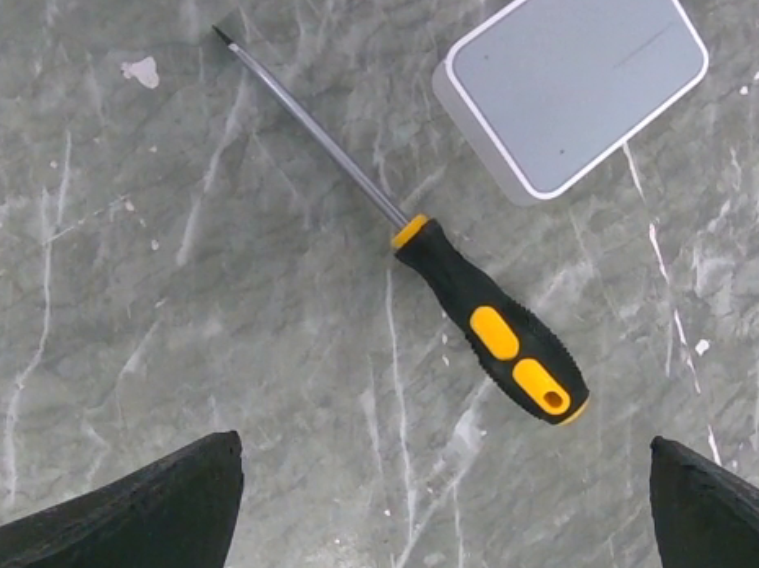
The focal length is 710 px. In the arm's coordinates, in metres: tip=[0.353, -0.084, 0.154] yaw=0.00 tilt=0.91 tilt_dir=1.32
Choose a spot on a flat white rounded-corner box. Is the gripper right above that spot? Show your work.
Flat white rounded-corner box: pixel (573, 72)
Where the gripper would land: (350, 405)
Offset right in the picture ~ 0.084 m
Offset up in the picture ~ 0.133 m
Picture right, in the arm's axes = (cos(yaw), sin(yaw)) = (cos(0.00), sin(0.00)) = (1.000, 0.000)
Picture up, in the arm's axes = (-sin(yaw), cos(yaw)) = (0.000, 1.000)
Move = offset right * picture right + offset up * picture up = 0.084 * (1.000, 0.000) + 0.133 * (0.000, 1.000) = (0.084, 0.133) m
Target = tip + move = (0.353, -0.084) + (0.084, 0.133) = (0.437, 0.049) m
Length of the move = sqrt(0.084**2 + 0.133**2) = 0.157 m
Lined up (within 0.02 m)? 0.157 >= 0.02, so no
